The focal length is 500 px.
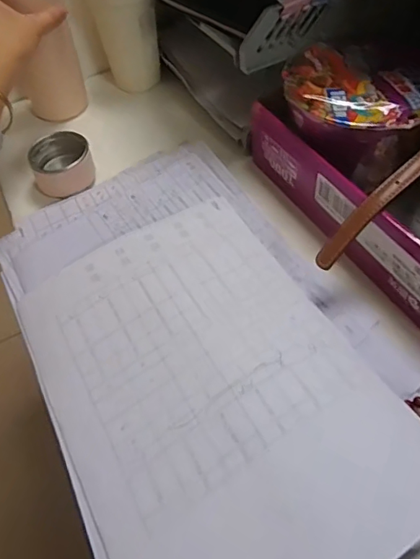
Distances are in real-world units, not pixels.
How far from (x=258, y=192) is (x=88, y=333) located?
214mm

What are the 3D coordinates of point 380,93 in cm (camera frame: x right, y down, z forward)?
(14.4, -15.9, 40.2)

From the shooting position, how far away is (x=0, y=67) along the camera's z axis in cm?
41.6

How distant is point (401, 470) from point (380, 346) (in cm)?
9.2

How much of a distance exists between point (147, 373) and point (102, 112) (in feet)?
1.176

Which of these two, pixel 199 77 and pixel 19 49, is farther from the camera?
pixel 199 77

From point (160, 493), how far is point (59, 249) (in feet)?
0.742

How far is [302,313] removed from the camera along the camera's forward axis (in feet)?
1.313

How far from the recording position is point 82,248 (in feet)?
1.485

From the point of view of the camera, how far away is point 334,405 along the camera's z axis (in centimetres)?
35.8

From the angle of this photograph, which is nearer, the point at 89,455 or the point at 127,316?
the point at 89,455

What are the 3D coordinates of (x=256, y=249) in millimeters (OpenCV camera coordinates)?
(40, -30, 439)

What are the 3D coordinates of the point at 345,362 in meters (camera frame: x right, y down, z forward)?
(0.096, 0.055, 0.376)

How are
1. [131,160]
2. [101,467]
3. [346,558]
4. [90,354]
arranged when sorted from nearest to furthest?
[346,558]
[101,467]
[90,354]
[131,160]

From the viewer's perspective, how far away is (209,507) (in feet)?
1.091

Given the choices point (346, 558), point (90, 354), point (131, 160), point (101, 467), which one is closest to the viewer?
point (346, 558)

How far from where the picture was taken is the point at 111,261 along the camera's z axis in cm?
43.6

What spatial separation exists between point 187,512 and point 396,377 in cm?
17.0

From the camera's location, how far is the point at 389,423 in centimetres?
35.2

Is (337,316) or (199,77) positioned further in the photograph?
(199,77)

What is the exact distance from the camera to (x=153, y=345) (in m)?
0.390

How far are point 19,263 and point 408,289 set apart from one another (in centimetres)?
33.6

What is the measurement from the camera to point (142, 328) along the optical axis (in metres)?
0.397
